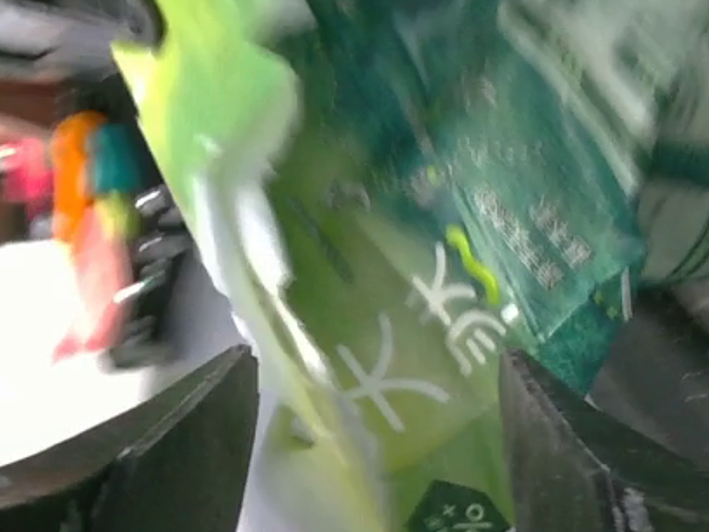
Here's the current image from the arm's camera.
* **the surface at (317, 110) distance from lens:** 20.9 centimeters
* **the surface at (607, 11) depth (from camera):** 16.2 centimeters
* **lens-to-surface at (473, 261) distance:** 17.2 centimeters
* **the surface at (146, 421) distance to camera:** 10.0 centimeters
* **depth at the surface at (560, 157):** 16.2 centimeters
